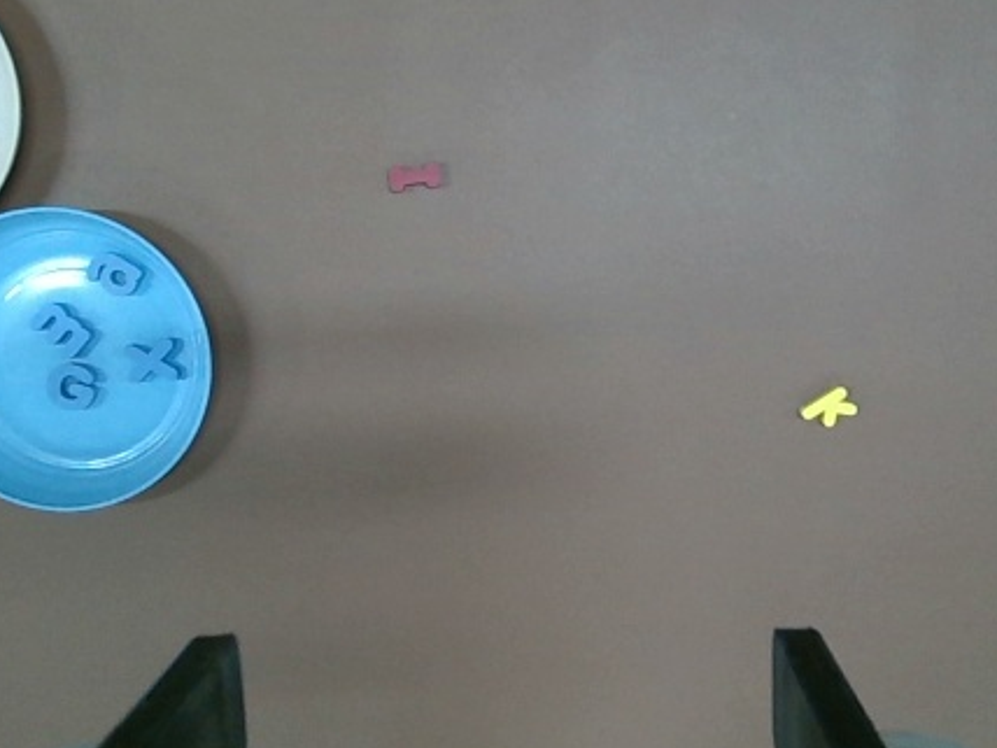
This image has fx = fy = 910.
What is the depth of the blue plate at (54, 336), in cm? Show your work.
True span ≈ 19.6 cm
Edges: (57, 208), (57, 509)
Span in the image = 509 − 208 = 301 px
Distance = focal length × true span / span in the image = 910 × 19.6 / 301 = 59.3 cm
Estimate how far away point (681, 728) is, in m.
0.635
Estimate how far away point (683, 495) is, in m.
0.616
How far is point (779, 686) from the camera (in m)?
0.144
